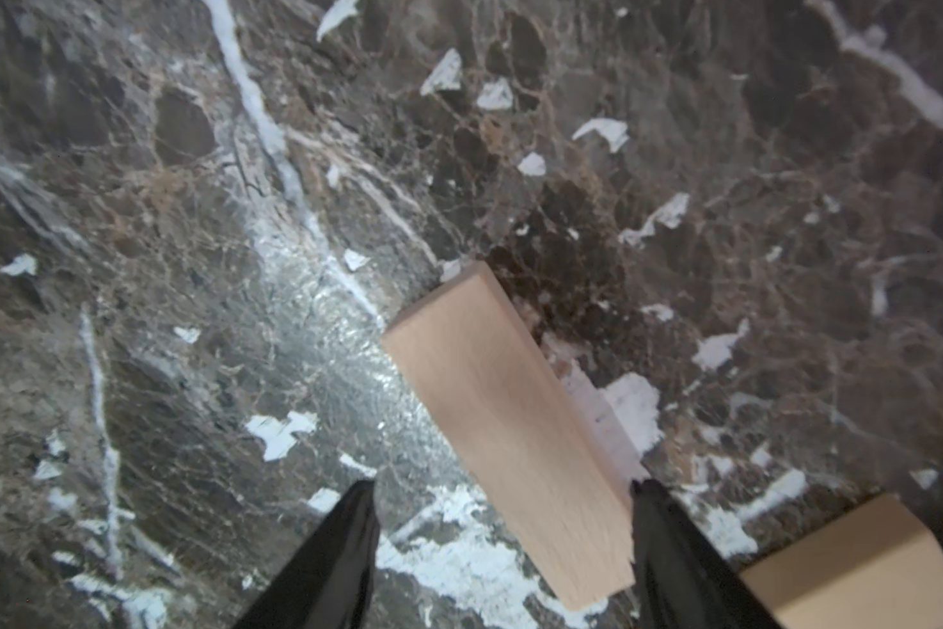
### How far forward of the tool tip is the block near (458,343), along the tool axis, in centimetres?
2.0 centimetres

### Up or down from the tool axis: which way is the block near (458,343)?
up

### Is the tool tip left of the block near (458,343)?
no

